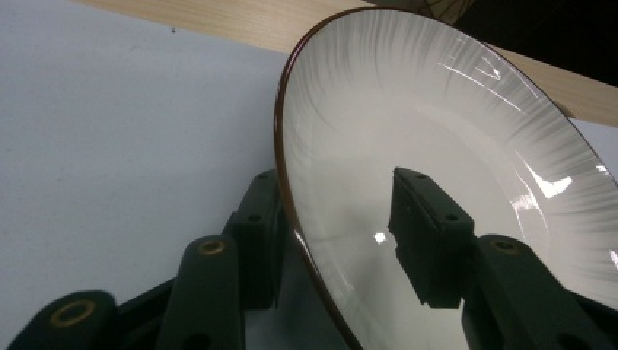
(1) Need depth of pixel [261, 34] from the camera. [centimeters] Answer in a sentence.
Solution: Along the camera's viewing axis, pixel [261, 34] is 18.3 cm out.
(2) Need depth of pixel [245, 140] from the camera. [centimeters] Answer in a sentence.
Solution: Along the camera's viewing axis, pixel [245, 140] is 11.9 cm out.
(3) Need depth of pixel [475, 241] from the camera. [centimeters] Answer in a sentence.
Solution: Along the camera's viewing axis, pixel [475, 241] is 6.7 cm out.
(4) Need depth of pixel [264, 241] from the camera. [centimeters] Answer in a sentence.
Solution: Along the camera's viewing axis, pixel [264, 241] is 6.6 cm out.
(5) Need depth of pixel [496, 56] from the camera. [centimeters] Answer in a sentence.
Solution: Along the camera's viewing axis, pixel [496, 56] is 17.0 cm out.
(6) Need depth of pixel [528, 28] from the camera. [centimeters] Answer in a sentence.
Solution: Along the camera's viewing axis, pixel [528, 28] is 112.6 cm out.
